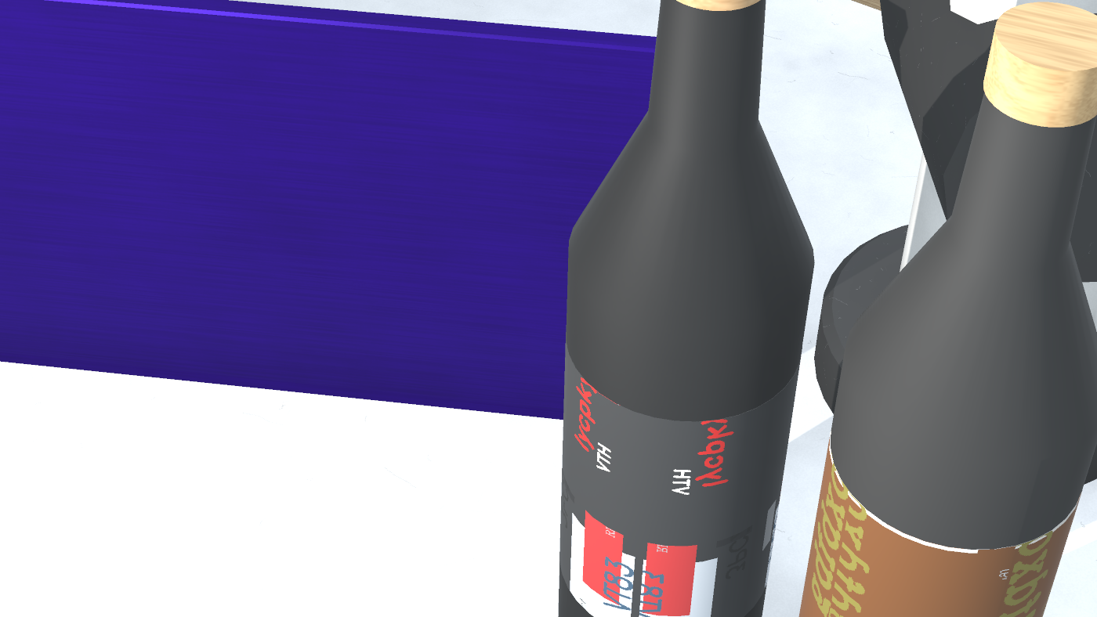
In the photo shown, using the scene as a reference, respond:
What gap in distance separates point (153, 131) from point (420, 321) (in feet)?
0.432

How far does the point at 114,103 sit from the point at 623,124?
0.184m

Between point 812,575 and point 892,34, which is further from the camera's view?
point 892,34

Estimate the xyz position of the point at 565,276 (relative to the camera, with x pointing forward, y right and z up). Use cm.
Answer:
(70.2, 0.6, 1.2)

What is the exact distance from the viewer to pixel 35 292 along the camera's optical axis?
2.467 feet

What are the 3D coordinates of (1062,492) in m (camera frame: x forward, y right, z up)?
(0.524, 0.146, -0.052)

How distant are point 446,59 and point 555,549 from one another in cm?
20.6

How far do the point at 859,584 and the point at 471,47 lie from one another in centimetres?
21.9

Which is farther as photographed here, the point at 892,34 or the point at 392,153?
the point at 892,34

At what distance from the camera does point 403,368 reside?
758mm

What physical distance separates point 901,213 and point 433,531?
29.2cm

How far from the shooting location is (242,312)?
74.4cm

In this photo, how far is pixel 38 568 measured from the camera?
710mm

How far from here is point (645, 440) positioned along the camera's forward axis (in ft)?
1.885

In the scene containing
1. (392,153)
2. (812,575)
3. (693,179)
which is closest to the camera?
(693,179)

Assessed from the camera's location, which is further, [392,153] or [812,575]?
[392,153]

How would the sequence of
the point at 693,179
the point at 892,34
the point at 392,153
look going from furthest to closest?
the point at 892,34, the point at 392,153, the point at 693,179

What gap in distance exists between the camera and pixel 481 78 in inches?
24.85

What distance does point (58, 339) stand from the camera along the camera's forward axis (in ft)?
2.539

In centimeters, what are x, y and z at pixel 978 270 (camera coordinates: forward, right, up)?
(49.0, 11.4, 1.0)

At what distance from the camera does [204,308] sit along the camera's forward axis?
2.446 ft

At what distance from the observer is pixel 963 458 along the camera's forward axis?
506 millimetres

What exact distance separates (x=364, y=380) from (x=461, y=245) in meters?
0.100
